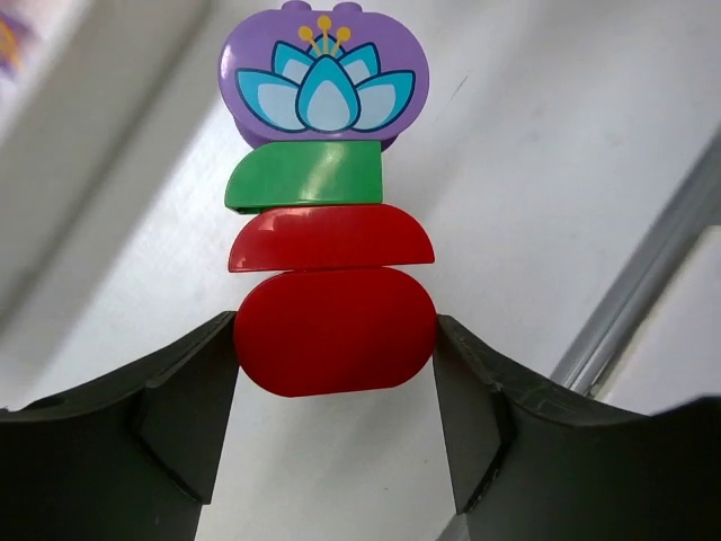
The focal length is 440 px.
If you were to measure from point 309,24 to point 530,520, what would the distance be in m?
0.132

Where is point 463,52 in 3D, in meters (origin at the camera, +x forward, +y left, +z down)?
(0.268, -0.068, -0.136)

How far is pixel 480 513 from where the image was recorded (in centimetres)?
9.2

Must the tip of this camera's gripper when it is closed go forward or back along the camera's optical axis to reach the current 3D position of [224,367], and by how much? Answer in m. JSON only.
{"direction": "back", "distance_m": 0.019}

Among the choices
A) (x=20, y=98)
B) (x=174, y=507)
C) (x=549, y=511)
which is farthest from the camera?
(x=20, y=98)

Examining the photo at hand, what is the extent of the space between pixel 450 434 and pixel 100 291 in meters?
0.216

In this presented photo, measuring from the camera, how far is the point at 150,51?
8.82 inches

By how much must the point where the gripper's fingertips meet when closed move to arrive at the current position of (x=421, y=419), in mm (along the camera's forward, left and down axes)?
(124, -49, 73)

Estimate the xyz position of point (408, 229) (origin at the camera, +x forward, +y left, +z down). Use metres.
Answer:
(0.131, -0.017, -0.013)

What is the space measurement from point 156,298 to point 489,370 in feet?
0.699

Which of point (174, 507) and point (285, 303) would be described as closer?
point (174, 507)

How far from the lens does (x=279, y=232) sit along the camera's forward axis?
0.415 ft

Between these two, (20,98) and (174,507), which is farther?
(20,98)

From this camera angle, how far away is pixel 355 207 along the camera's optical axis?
0.426 ft

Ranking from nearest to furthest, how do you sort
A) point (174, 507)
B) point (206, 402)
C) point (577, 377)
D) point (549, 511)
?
point (549, 511)
point (174, 507)
point (206, 402)
point (577, 377)

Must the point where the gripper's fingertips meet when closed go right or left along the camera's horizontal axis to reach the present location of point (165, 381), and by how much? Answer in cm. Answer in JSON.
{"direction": "left", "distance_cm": 3.3}

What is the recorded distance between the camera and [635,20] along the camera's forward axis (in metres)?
0.280

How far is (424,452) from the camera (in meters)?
0.275

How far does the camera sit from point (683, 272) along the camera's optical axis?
11.21 inches

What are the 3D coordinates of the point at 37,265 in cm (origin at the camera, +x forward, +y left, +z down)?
(24.2, 17.4, -0.5)

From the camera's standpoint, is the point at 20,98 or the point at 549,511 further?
the point at 20,98

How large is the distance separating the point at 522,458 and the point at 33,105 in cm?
19.8

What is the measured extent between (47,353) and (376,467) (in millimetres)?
203

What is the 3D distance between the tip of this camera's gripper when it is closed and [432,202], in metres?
0.145

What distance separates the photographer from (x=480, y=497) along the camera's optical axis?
9.2 centimetres

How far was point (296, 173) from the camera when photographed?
129 millimetres

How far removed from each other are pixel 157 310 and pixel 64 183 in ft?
0.268
